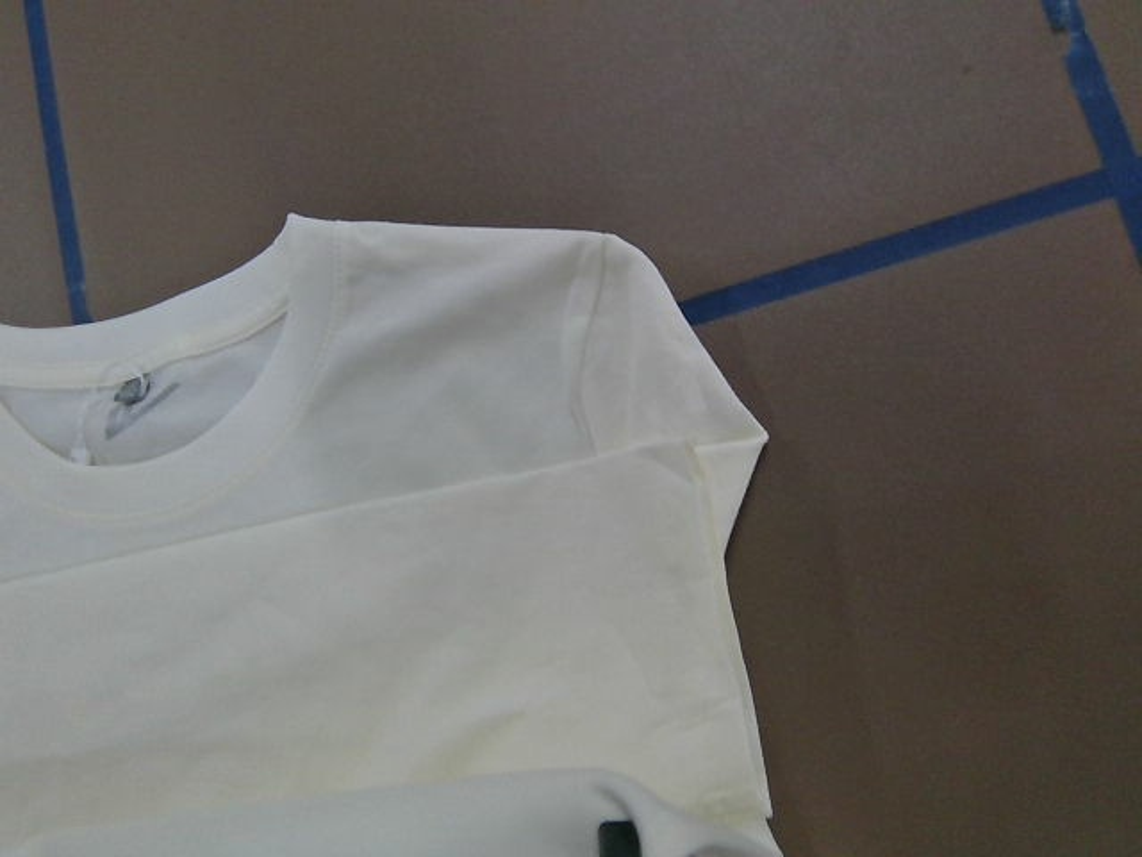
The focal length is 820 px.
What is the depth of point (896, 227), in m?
0.280
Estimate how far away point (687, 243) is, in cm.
29.7
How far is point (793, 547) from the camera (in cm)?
27.7
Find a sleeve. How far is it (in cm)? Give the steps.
Position in the image: (652, 384)
Opposite edges: (592, 439), (711, 360)
Span in the image = sqrt((711 - 592)^2 + (439 - 360)^2) = 143 px
Real span: about 5.0 cm
Depth = focal length * real span / span in the image = 820 * 5.0 / 143 = 28.7 cm
